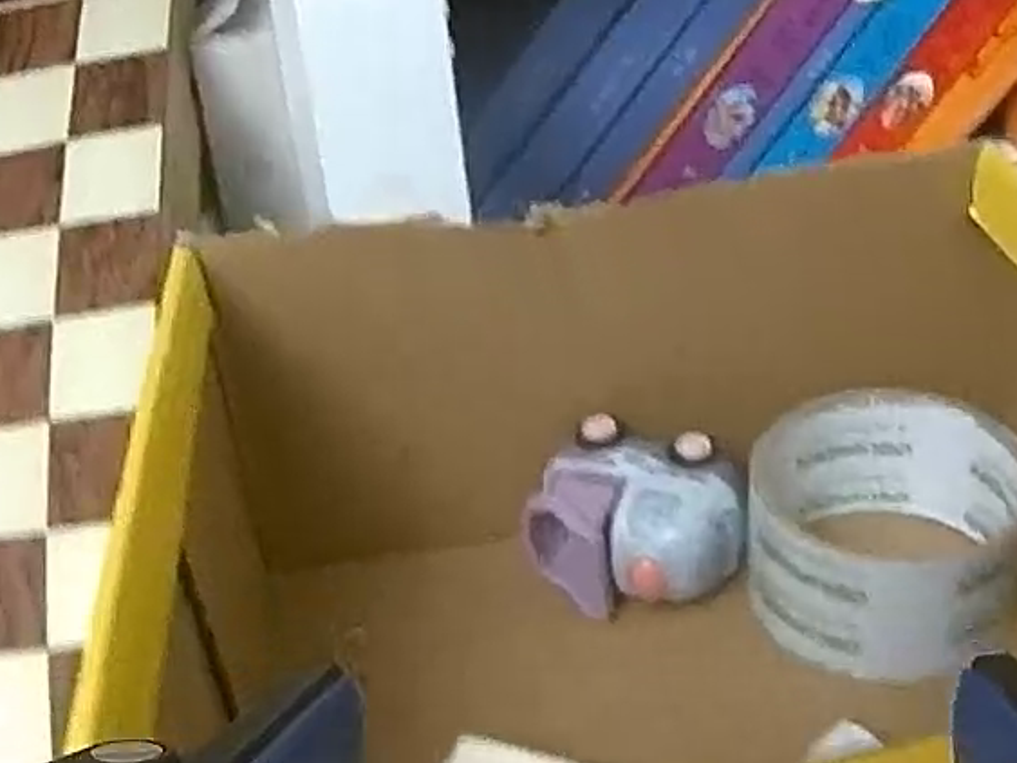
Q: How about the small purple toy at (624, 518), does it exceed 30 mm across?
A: yep
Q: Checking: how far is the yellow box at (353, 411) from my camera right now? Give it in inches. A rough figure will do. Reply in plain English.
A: Seen from the camera, the yellow box at (353, 411) lies at a depth of 15 in.
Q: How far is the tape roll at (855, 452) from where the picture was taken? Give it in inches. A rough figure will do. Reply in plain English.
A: The tape roll at (855, 452) is at a depth of 16 in.
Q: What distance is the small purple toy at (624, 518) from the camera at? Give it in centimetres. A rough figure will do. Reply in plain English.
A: The camera is separated from the small purple toy at (624, 518) by 38 cm.
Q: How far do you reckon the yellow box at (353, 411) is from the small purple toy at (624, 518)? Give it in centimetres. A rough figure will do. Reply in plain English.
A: In the real scene, the yellow box at (353, 411) and the small purple toy at (624, 518) are separated by 9 cm, point to point.
